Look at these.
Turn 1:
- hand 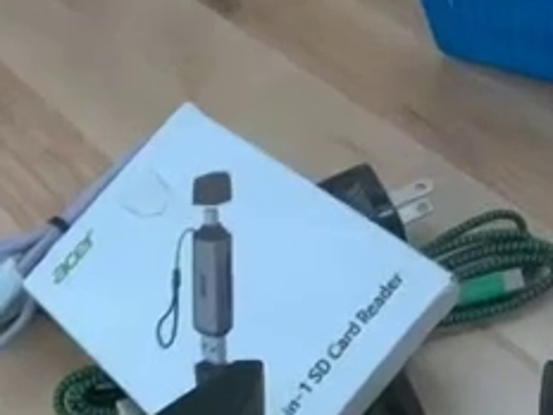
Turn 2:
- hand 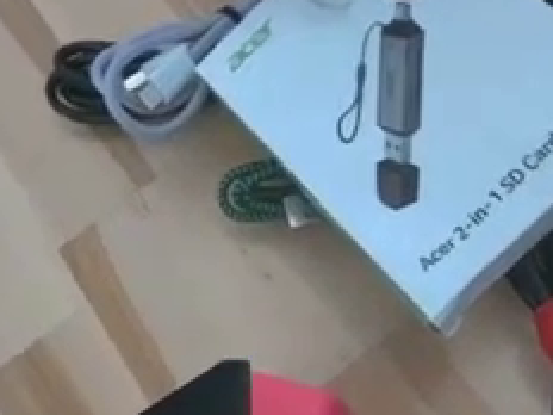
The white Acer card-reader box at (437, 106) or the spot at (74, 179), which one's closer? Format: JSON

{"result": "white Acer card-reader box at (437, 106)"}

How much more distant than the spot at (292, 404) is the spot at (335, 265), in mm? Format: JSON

{"result_mm": 51}

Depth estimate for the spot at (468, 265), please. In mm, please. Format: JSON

{"result_mm": 195}

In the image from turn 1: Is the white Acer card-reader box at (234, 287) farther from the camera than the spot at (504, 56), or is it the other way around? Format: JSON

{"result": "spot at (504, 56)"}

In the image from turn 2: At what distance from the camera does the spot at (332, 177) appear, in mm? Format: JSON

{"result_mm": 220}

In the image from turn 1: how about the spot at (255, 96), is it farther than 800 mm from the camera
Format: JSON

{"result": false}

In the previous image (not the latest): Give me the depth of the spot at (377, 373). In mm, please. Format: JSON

{"result_mm": 207}

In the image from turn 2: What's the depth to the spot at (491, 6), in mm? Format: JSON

{"result_mm": 220}

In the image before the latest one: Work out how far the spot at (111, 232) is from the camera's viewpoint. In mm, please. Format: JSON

{"result_mm": 258}

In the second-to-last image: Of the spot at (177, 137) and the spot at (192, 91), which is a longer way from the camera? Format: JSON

{"result": "spot at (192, 91)"}

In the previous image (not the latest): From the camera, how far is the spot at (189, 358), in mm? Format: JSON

{"result_mm": 225}

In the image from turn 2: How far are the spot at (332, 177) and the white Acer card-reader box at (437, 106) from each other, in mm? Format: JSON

{"result_mm": 35}

